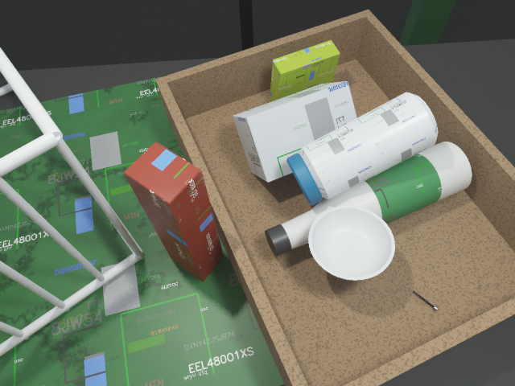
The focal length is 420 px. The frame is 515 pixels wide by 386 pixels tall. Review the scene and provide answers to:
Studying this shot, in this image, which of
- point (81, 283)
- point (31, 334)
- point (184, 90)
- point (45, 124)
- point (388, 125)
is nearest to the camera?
point (45, 124)

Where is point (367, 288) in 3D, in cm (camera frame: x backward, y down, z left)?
(-44.4, 10.1, -11.7)

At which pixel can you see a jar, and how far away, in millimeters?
[364, 147], 398 millimeters

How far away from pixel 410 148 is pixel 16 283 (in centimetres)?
44.0

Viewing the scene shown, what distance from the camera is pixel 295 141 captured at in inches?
18.00

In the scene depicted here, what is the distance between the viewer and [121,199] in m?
0.510

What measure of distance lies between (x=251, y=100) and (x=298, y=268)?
251mm

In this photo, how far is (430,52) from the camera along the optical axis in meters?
0.625

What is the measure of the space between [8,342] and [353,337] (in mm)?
345

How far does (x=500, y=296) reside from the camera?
0.436 m

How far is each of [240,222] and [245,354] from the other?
0.145 m

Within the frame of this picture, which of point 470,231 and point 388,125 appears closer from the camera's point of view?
point 388,125

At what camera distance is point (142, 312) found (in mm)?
440

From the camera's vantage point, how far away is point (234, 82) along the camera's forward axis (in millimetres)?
551

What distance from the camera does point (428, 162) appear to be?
45.1cm

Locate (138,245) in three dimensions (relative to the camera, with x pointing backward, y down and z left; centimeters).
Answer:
(-47.1, 5.9, 13.4)

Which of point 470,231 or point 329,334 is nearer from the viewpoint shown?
point 329,334

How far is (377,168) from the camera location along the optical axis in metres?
0.409
